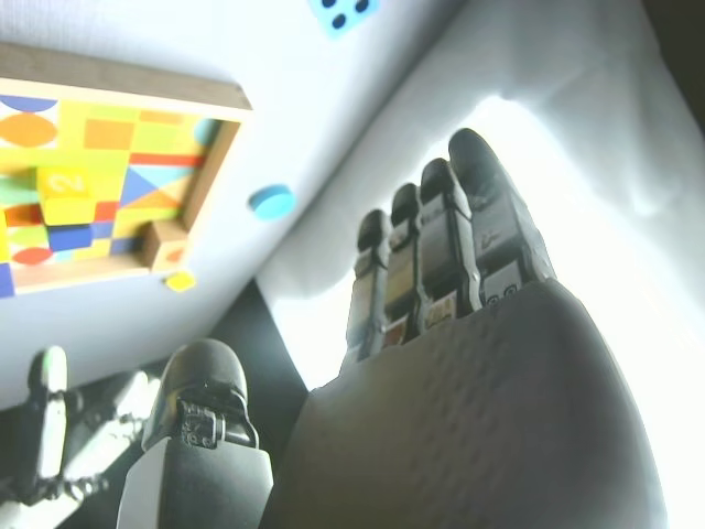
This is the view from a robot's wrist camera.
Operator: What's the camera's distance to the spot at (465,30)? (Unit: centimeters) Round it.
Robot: 32 centimeters
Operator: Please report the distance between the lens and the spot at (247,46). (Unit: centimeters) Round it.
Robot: 25 centimeters
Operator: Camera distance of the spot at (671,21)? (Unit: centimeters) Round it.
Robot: 25 centimeters
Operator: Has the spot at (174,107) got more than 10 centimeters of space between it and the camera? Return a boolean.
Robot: true
